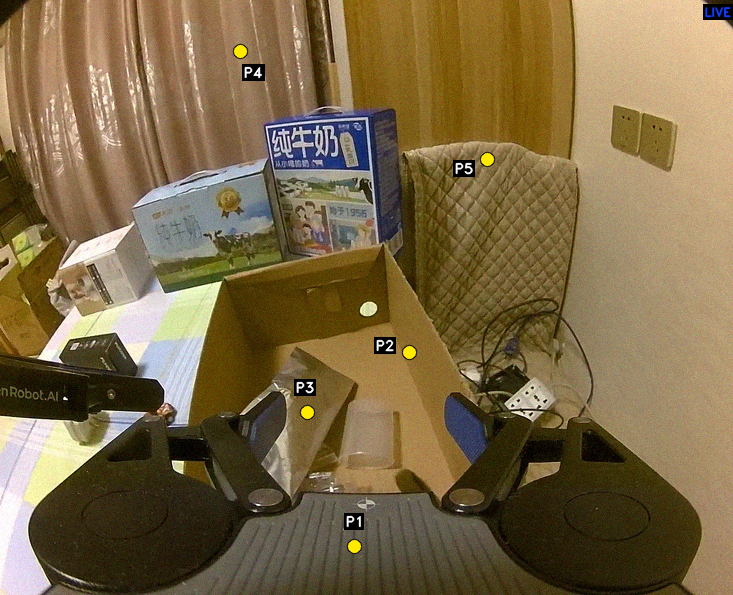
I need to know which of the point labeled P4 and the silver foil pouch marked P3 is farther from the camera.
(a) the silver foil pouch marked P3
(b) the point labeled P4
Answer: (b) the point labeled P4
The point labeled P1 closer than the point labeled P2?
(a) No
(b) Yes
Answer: (b) Yes
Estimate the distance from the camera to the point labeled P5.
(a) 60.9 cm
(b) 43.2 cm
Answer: (a) 60.9 cm
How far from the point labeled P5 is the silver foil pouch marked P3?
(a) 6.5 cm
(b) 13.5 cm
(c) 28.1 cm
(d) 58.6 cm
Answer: (d) 58.6 cm
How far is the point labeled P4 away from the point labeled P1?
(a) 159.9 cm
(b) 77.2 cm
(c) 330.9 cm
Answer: (a) 159.9 cm
